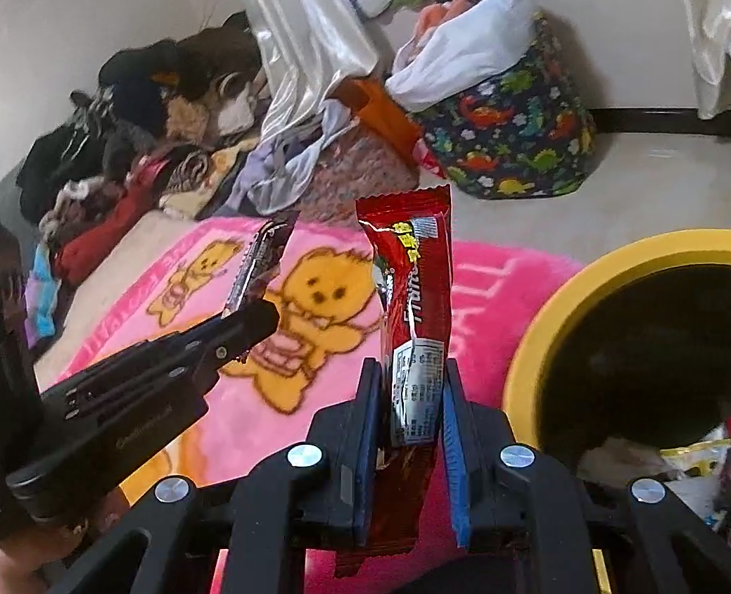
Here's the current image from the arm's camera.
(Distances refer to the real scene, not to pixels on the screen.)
Prompt: I'm wondering how far point <532, 334> is from point <333, 504>.
Response: 23.3 centimetres

Prompt: I'm wondering how far point <312, 364> is from point <344, 101>.
Response: 141.7 centimetres

Prompt: I'm wondering how far point <654, 283> is from point <262, 424>.
Response: 35.9 centimetres

Prompt: For this image, determine the depth of point <645, 55>.
Response: 96.5 centimetres

